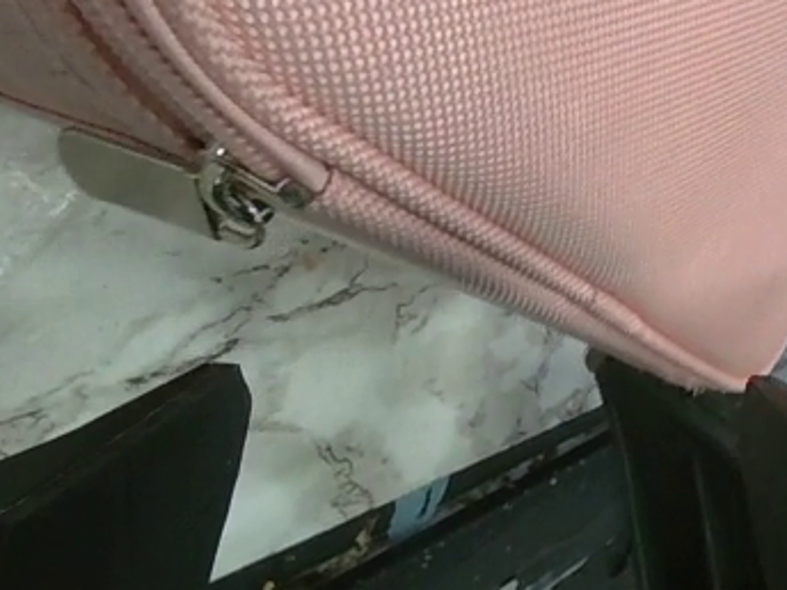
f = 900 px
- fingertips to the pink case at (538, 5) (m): 0.065
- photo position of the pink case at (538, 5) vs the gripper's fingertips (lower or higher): higher
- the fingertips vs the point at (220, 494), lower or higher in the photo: higher
